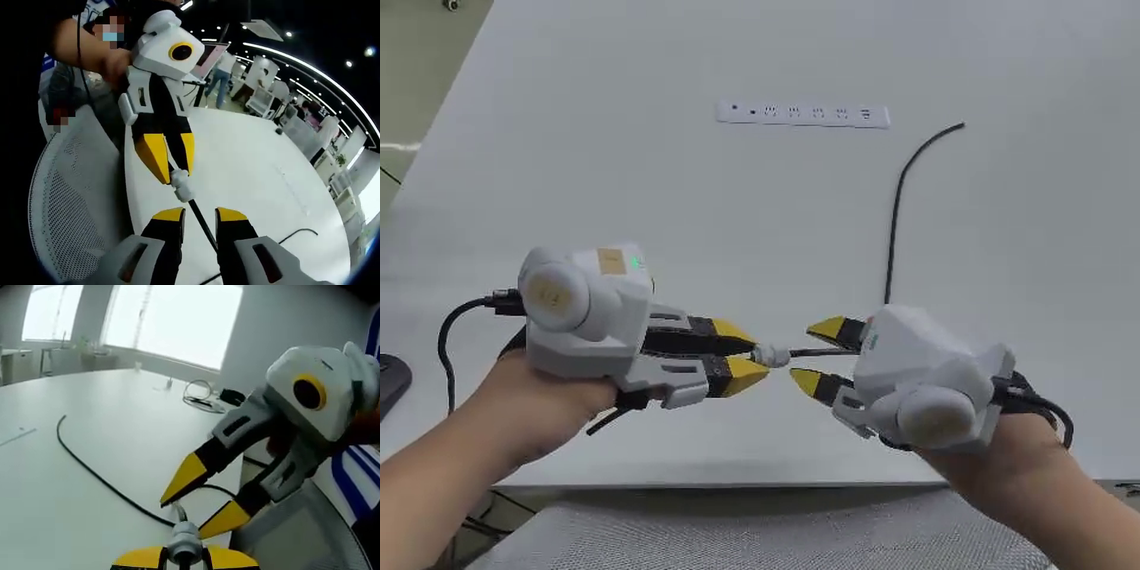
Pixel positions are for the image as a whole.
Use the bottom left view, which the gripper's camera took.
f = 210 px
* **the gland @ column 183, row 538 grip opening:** 2 cm
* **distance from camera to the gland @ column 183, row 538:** 11 cm
